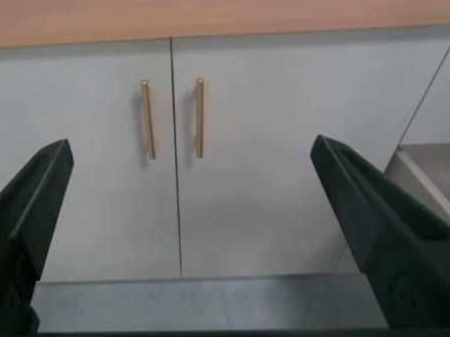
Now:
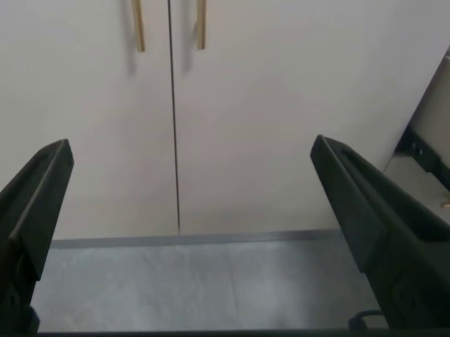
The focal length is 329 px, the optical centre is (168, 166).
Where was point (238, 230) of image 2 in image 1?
[232, 272]
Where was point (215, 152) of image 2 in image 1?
[212, 219]
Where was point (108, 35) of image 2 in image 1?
[126, 145]
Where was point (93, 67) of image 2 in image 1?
[113, 165]
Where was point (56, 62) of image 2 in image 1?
[84, 162]
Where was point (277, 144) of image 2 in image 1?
[262, 213]
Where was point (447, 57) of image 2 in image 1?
[397, 152]
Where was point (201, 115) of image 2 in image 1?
[200, 195]
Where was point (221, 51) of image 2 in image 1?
[216, 154]
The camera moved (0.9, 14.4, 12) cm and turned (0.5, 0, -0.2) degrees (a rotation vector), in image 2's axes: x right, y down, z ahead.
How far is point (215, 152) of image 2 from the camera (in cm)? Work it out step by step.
In image 1: (212, 219)
Lens distortion: small
With the camera's turn undone = (212, 219) rotated by (-0.5, 0, 0.2) degrees = (212, 222)
Disparity in y = 222 - 152 = 70 px
Pixels from centre = 222 - 166 = 56 px
Depth = (focal length * move down - pixels from centre * move ahead) / disparity = (329 * 14.4 - 56 * 12) / 70 = (4737.6 - 672) / 70 = 4065.6 / 70 = 58.1 cm
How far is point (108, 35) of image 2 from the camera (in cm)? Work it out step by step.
In image 1: (126, 145)
Lens distortion: small
With the camera's turn undone = (126, 145) rotated by (-0.5, 0, 0.2) degrees = (126, 148)
Disparity in y = 148 - 35 = 113 px
Pixels from centre = 148 - 166 = -18 px
Depth = (focal length * move down - pixels from centre * move ahead) / disparity = (329 * 14.4 - (-18) * 12) / 113 = (4737.6 - (-216)) / 113 = 4953.6 / 113 = 43.8 cm
